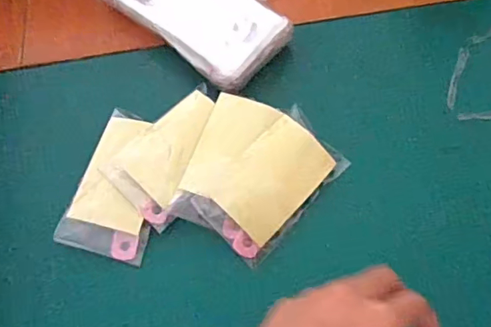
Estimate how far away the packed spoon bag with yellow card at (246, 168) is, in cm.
39.3
